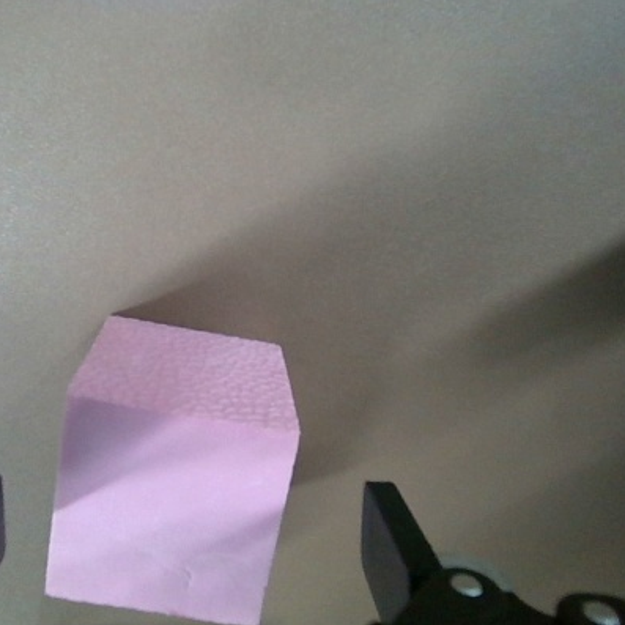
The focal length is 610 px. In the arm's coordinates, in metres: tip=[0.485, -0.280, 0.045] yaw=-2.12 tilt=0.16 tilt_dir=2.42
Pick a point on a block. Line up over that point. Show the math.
Block: pixel (180, 424)
Spot straight below the gripper: (183, 511)
Gap right in the picture ≈ 0.001 m
Gap up in the picture ≈ 0.030 m
Picture right, in the arm's axes = (cos(yaw), sin(yaw)) = (cos(-2.12), sin(-2.12)) = (-0.522, -0.853)
Picture up, in the arm's axes = (-sin(yaw), cos(yaw)) = (0.853, -0.522)
Move = gap right * picture right + gap up * picture up = 0.001 * (-0.522, -0.853) + 0.030 * (0.853, -0.522) = (0.025, -0.017) m
New position = tip + move = (0.485, -0.280) + (0.025, -0.017) = (0.510, -0.297) m
Length of the move = sqrt(0.025^2 + (-0.017)^2) = 0.030 m
Lined up before the move (within 0.02 m)? 0.030 >= 0.02, so no
